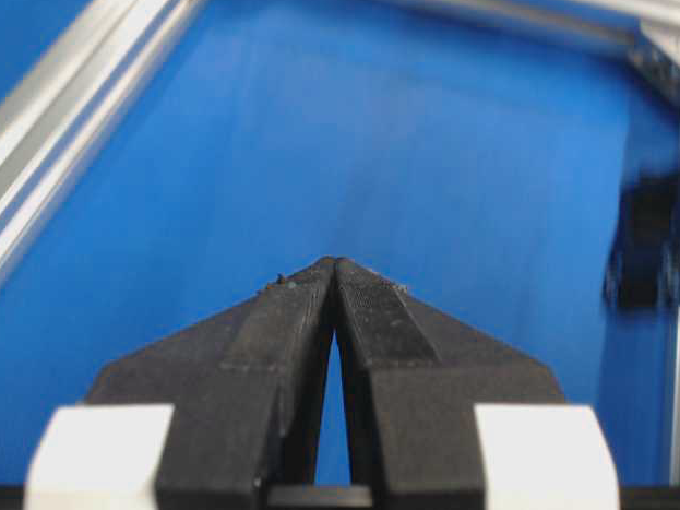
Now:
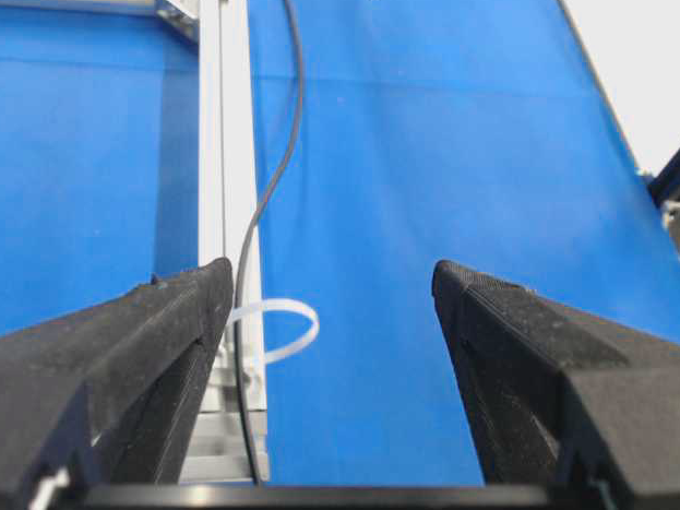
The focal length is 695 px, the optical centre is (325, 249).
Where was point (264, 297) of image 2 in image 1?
out of view
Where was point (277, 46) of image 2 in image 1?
out of view
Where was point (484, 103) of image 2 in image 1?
out of view
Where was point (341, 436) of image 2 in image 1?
out of view
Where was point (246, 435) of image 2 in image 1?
out of view
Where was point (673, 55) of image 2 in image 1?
out of view
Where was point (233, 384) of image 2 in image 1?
out of view
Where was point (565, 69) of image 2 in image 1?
out of view
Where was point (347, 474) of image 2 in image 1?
out of view
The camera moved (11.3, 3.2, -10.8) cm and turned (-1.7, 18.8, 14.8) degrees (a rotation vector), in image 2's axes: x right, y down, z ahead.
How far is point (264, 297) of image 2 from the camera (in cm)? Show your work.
In image 1: out of view, so can't triangulate
Depth ≈ 36.2 cm
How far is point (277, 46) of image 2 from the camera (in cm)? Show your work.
In image 1: out of view, so can't triangulate
Depth ≈ 48.1 cm
